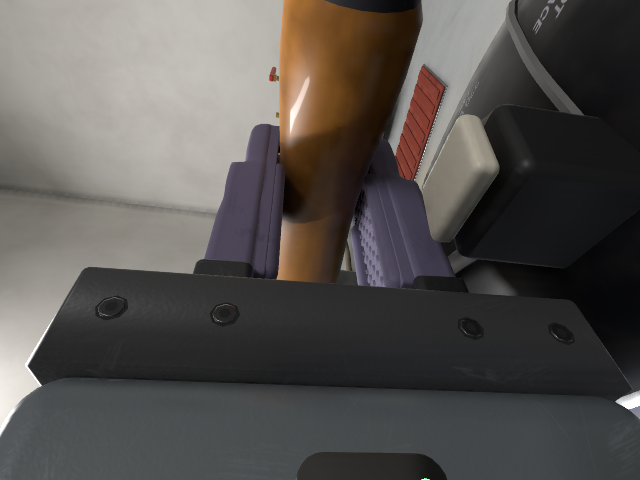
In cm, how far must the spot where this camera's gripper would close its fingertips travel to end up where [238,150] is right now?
161.1

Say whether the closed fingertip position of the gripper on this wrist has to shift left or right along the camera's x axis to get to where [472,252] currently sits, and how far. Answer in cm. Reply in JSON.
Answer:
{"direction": "right", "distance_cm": 3.6}

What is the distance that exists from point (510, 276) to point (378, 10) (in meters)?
0.077

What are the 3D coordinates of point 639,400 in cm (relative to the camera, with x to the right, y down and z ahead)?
(8.2, 4.1, 9.6)

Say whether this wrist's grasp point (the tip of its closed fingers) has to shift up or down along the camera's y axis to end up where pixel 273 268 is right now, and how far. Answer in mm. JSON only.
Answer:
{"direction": "down", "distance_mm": 38}

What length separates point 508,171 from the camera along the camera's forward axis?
0.231 feet

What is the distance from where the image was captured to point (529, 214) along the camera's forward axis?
75mm

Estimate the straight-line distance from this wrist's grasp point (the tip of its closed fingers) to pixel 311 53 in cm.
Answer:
6.6

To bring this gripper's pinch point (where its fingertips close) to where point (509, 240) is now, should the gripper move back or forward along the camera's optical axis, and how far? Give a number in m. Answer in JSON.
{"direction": "back", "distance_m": 0.069}

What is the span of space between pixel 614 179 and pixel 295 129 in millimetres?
73

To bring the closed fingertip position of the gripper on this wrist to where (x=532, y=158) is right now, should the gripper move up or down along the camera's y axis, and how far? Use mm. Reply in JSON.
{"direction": "down", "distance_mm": 17}

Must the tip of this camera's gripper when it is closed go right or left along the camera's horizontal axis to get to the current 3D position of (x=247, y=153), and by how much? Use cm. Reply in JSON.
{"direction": "left", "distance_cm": 2.3}

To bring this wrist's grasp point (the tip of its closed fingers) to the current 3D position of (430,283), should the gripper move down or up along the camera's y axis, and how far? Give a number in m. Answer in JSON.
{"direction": "down", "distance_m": 0.041}

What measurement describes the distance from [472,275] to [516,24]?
0.078 metres

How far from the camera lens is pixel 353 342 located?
0.061 metres

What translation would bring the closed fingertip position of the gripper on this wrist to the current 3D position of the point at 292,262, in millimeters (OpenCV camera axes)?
(-10, 40, 0)

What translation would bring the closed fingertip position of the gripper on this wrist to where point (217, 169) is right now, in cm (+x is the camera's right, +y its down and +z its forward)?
(-47.5, -29.6, 157.9)

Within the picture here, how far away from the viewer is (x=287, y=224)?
0.138m

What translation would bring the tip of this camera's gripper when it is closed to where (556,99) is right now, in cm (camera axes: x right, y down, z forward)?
(5.7, -0.2, -6.2)

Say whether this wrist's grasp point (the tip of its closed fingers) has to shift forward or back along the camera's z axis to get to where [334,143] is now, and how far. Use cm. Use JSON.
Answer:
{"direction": "back", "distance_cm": 4.8}
